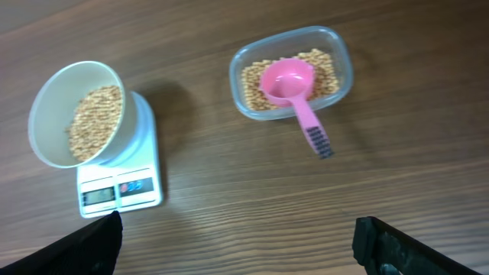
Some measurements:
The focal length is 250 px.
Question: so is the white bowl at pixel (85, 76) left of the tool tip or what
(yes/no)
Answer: yes

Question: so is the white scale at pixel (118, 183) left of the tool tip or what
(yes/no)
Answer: yes

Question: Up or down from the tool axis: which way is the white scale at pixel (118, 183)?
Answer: It's down.

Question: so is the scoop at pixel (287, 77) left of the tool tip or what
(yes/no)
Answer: no

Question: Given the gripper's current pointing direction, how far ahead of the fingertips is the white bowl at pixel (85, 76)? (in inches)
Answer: Looks like 13.3 inches.

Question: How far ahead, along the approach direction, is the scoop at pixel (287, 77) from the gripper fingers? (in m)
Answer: About 0.306 metres along the axis.

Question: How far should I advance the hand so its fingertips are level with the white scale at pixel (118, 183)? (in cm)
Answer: Close to 27.2 centimetres.

